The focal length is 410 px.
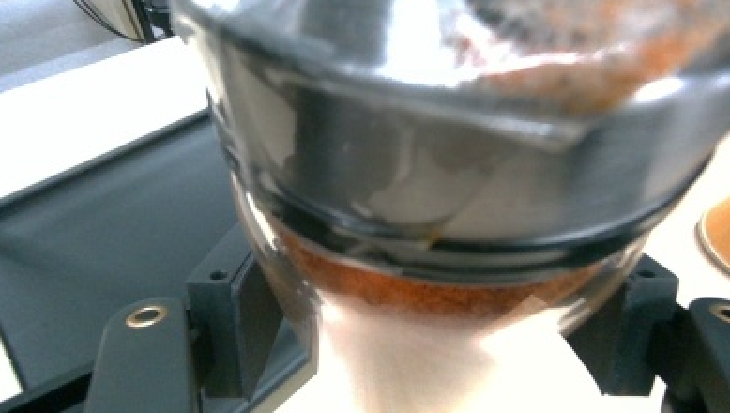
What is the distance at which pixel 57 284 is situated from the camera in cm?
21.8

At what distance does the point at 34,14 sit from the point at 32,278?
1.76 metres

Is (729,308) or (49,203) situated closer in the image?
(729,308)

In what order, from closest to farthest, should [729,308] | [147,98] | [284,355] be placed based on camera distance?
[729,308] → [284,355] → [147,98]

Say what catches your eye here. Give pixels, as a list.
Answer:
- metal lid [464, 115]

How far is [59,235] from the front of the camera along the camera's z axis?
236 mm

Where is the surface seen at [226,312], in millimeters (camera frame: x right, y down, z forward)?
(-24, 19, 72)

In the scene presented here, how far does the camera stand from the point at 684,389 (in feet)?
0.21

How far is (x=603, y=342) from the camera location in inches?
2.97

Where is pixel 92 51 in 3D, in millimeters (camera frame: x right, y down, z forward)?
(-901, -514, 1358)

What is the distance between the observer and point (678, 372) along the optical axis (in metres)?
0.07

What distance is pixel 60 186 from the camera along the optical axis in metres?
0.26

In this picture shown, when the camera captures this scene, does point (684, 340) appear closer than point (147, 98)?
Yes

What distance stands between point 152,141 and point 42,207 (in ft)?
0.24

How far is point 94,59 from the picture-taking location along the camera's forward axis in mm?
1335

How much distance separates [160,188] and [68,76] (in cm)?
15.7

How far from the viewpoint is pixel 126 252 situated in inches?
9.13

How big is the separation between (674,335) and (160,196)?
262 millimetres
